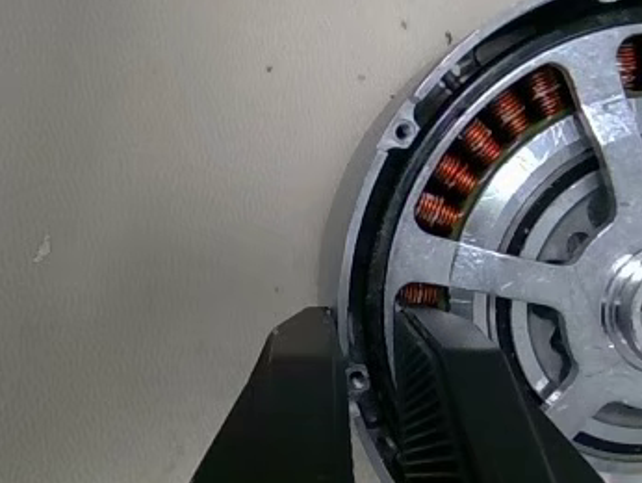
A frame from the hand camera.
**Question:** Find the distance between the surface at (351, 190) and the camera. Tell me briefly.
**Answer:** Seen from the camera, the surface at (351, 190) lies at a depth of 0.132 metres.

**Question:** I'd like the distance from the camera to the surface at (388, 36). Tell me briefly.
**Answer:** The depth of the surface at (388, 36) is 0.135 metres.

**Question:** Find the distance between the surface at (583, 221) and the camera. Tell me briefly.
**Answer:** Measured from the camera, the surface at (583, 221) is 0.118 metres away.

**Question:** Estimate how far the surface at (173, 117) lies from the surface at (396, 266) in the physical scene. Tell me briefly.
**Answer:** The Euclidean distance from the surface at (396, 266) to the surface at (173, 117) measures 0.044 metres.

